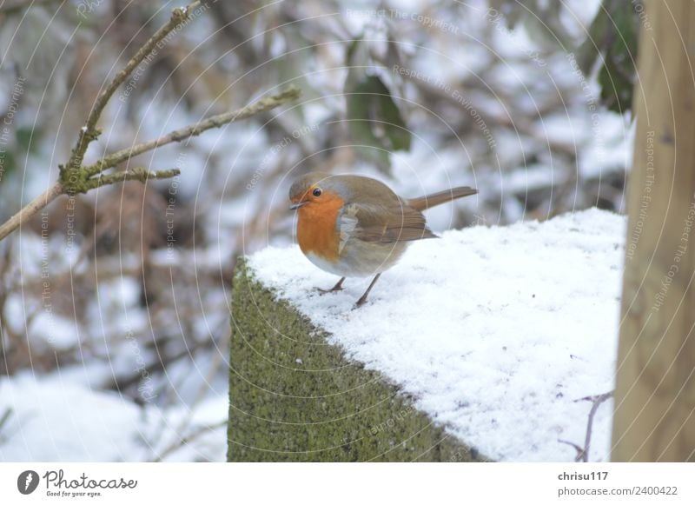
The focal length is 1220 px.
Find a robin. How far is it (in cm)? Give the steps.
Pixel: (359, 224)
Edges: (298, 226), (477, 191)
Size in the image = sqrt((477 - 298)^2 + (226 - 191)^2) = 182 px
Physical size ≈ 12.2 cm
Depth = focal length * physical size / size in the image = 1220 * 12.2 / 182 = 81.8 cm
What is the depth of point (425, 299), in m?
0.805
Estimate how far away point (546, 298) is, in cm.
79.9
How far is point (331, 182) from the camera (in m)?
0.817
